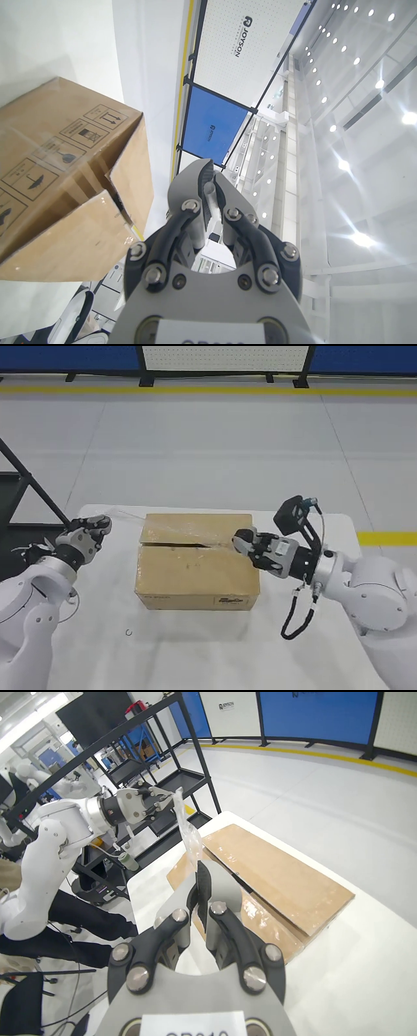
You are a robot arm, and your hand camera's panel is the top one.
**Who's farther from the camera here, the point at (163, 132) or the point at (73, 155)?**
point at (163, 132)

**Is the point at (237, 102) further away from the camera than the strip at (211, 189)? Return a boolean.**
true

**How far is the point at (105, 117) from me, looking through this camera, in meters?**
0.212

